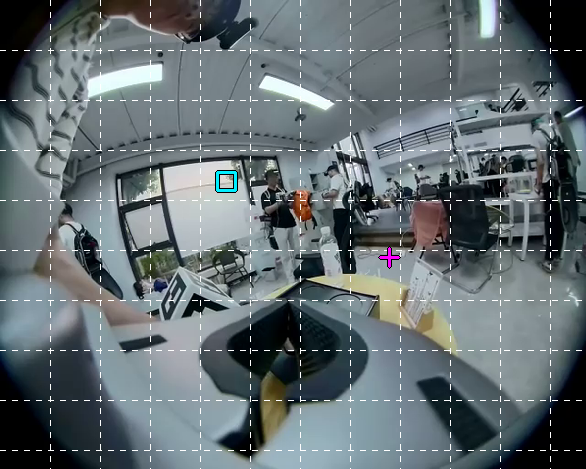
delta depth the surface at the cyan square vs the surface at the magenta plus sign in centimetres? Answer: 76 cm
